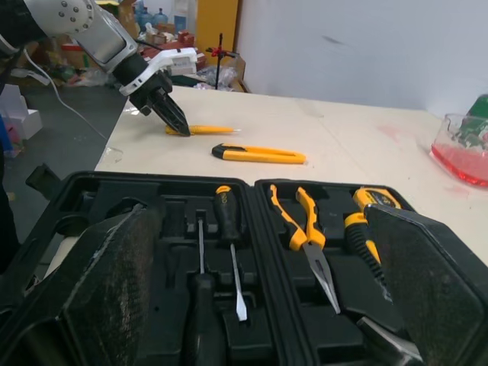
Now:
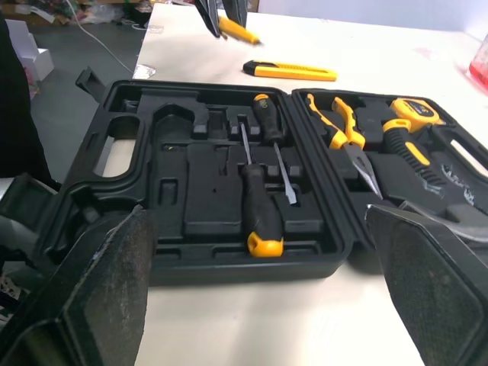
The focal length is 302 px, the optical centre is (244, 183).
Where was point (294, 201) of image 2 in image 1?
[244, 318]
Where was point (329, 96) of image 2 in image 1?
[292, 186]
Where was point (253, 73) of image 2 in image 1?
[221, 157]
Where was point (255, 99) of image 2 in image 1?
[217, 192]
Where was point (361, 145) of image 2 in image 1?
[320, 245]
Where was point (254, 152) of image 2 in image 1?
[208, 256]
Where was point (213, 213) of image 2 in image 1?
[151, 339]
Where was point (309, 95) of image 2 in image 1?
[272, 187]
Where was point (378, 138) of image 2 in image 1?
[339, 234]
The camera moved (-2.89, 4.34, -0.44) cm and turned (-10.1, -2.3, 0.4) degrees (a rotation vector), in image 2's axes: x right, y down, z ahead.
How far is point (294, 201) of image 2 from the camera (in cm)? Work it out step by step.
Match in image 1: (244, 318)
Lens distortion: small
With the camera's turn undone = (244, 318) rotated by (10.1, 2.3, -0.4) degrees = (257, 258)
Disparity in y = 258 - 201 = 57 px
Pixels from centre = 258 - 183 = 75 px
Depth = (focal length * move down - pixels from centre * move ahead) / disparity = (302 * 4.34 - 75 * (-0.44)) / 57 = (1310.68 - (-33)) / 57 = 1343.68 / 57 = 23.6 cm
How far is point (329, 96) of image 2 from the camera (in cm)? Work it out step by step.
Match in image 1: (292, 186)
Lens distortion: small
With the camera's turn undone = (292, 186) rotated by (10.1, 2.3, -0.4) degrees = (305, 132)
Disparity in y = 132 - 96 = 36 px
Pixels from centre = 132 - 183 = -51 px
Depth = (focal length * move down - pixels from centre * move ahead) / disparity = (302 * 4.34 - (-51) * (-0.44)) / 36 = (1310.68 - 22.44) / 36 = 1288.24 / 36 = 35.8 cm
